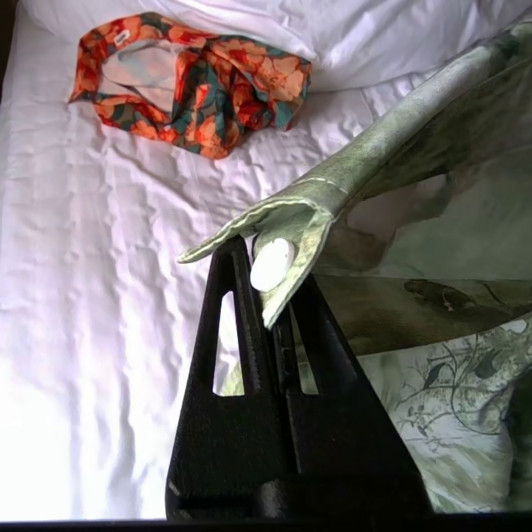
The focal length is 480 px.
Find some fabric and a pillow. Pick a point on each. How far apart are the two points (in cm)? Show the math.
Fabric: at (213, 87), depth ~ 78.9 cm
Pillow: at (370, 41), depth ~ 82.8 cm
Offset in the image plane ~ 29.4 cm
Depth offset = 82.8 - 78.9 = 3.9 cm
Straight-line distance = sqrt(offset in the image plane**2 + depth offset**2) = sqrt(29.4**2 + 3.9**2) = 29.7 cm
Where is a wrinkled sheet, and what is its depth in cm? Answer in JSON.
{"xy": [104, 198], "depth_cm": 78.8}
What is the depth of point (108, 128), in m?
0.881
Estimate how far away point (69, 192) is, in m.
0.802
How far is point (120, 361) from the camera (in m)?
0.626
